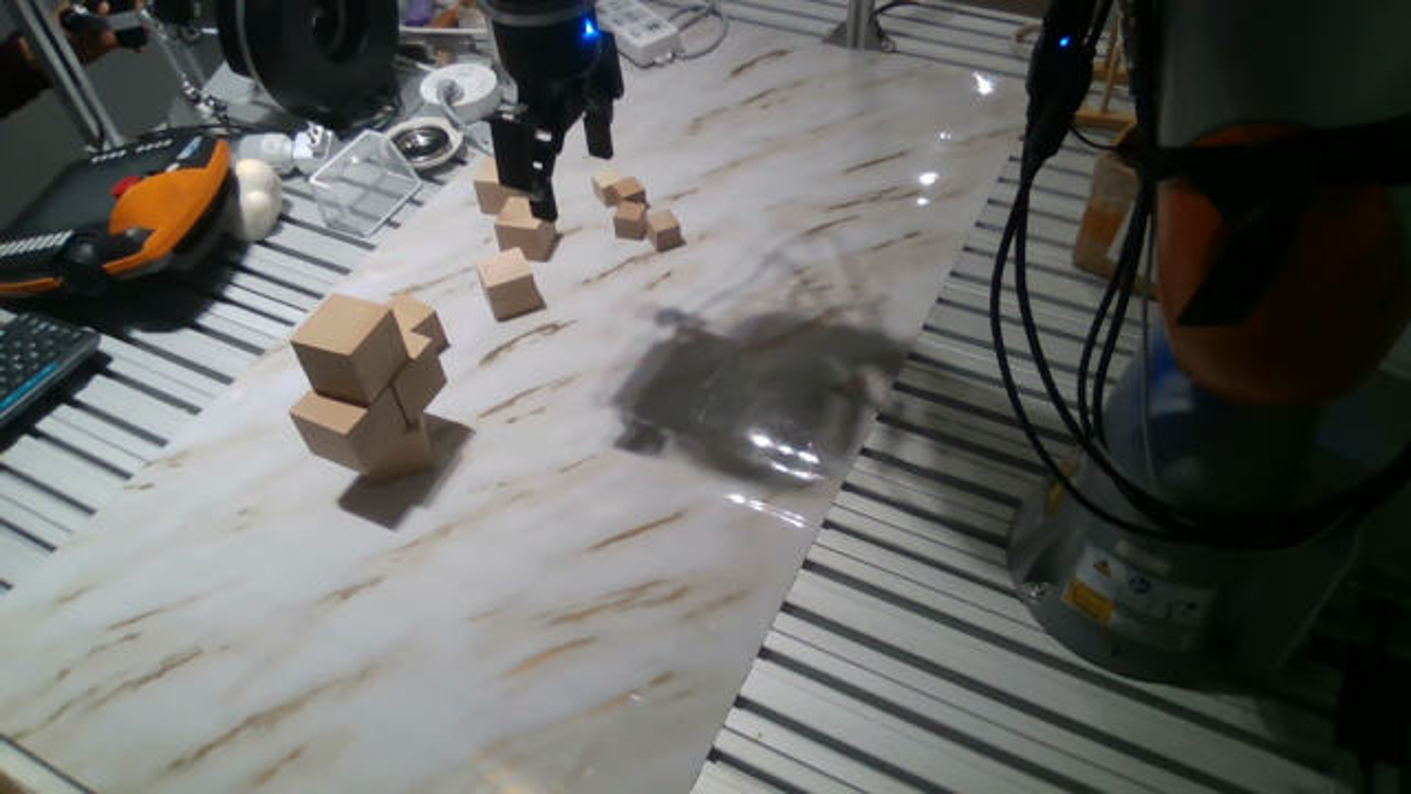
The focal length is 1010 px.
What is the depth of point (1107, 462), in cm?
69.2
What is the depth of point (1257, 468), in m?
0.648
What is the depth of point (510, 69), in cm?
73.3
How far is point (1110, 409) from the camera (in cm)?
69.9
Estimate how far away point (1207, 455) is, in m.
0.655
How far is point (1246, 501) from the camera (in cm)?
64.8
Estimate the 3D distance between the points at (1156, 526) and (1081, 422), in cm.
9.0
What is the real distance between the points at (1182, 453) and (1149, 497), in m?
0.036
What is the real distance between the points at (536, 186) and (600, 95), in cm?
9.3
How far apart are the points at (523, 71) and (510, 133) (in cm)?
4.5
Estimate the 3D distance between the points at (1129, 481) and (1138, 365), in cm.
8.0
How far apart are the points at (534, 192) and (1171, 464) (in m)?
0.495
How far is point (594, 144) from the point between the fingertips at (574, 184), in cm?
4.4
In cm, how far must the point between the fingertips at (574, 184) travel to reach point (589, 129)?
5.0
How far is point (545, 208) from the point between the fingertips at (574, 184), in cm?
5.2
